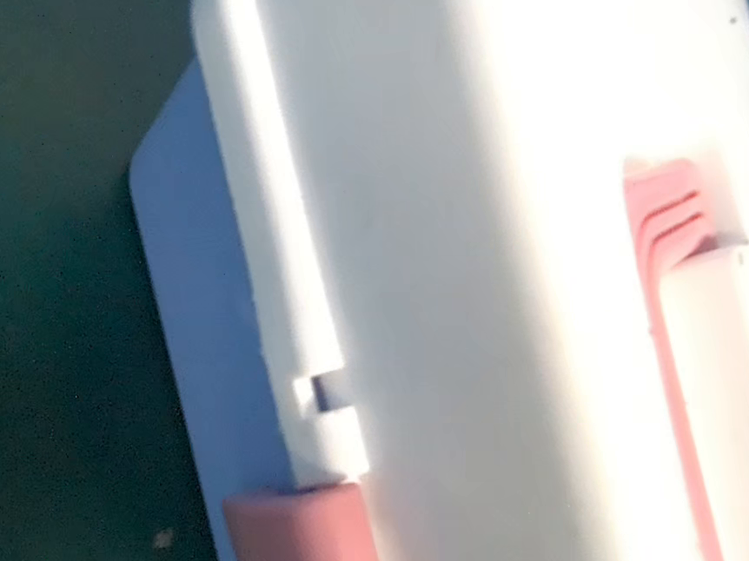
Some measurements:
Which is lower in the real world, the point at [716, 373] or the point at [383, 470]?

The point at [383, 470] is lower.

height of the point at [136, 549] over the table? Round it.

Its height is 0.00 m.

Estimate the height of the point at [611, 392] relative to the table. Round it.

Its height is 0.12 m.

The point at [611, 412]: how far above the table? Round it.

It's 0.12 m up.

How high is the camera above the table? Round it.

The camera is at 0.16 m.

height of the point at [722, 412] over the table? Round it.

It's 0.12 m up.

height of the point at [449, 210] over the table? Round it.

It's 0.11 m up.

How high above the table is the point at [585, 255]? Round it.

It's 0.12 m up.

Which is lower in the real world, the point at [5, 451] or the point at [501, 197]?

The point at [5, 451] is lower.

